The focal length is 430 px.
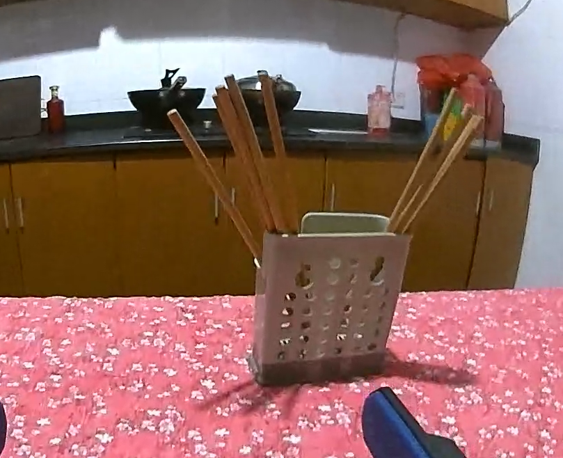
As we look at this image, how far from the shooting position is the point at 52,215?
134.6 centimetres

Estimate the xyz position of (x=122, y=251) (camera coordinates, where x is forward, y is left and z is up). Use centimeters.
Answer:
(145.4, 56.4, -7.6)

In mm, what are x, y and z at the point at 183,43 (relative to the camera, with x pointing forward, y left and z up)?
(1848, 418, 878)

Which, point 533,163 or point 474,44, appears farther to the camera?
point 474,44

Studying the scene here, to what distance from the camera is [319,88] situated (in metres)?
2.078

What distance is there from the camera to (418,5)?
76.38 inches

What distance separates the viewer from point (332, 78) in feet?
6.834

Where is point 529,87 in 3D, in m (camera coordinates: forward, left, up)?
(1.857, -1.310, 0.734)

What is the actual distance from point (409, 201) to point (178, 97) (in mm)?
1348

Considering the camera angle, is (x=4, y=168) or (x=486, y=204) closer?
(x=4, y=168)

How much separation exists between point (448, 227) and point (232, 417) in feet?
5.564

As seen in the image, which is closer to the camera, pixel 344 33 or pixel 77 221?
pixel 77 221

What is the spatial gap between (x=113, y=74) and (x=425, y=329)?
5.904 ft

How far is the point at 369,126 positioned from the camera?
2.123 metres

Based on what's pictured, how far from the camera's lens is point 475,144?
77.26 inches

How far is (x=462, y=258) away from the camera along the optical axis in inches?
74.15

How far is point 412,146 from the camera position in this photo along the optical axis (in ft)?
5.486

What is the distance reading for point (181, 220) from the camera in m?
1.487

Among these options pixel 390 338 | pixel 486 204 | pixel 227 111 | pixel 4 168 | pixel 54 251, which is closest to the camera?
pixel 227 111

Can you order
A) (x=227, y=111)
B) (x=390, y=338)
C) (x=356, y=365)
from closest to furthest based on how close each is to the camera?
(x=227, y=111), (x=356, y=365), (x=390, y=338)

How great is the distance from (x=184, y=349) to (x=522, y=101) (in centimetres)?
219.4

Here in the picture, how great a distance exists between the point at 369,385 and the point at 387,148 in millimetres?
1387

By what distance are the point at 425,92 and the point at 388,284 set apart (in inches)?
81.79
